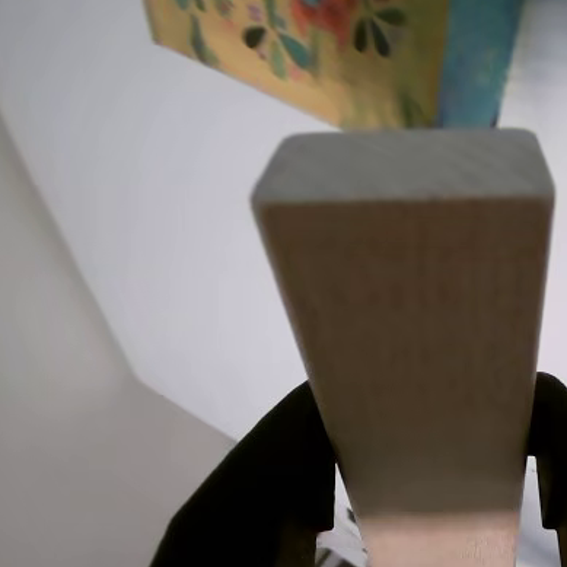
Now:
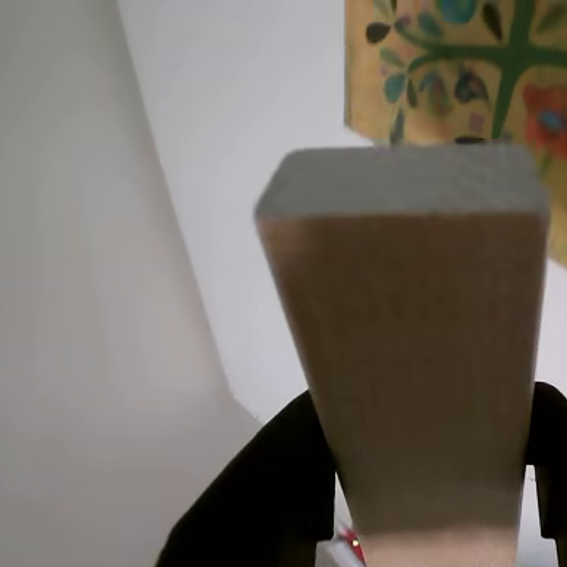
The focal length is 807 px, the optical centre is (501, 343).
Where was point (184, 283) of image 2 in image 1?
[51, 274]
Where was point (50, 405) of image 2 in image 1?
out of view
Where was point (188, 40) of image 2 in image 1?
[43, 45]
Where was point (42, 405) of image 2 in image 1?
out of view
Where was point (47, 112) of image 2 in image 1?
out of view
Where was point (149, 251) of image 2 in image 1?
[19, 246]
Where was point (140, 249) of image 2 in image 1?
[11, 246]
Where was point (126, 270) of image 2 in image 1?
[0, 266]
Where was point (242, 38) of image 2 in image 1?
[88, 37]
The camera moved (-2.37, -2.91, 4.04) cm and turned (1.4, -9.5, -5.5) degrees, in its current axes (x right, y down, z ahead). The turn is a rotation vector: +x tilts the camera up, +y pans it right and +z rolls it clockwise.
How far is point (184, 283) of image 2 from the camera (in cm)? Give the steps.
Match in image 1: (51, 274)
Lens distortion: too large to triangulate
Estimated depth ≈ 63.4 cm
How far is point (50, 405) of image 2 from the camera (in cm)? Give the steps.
Match in image 1: out of view, so can't triangulate
Estimated depth ≈ 57.4 cm
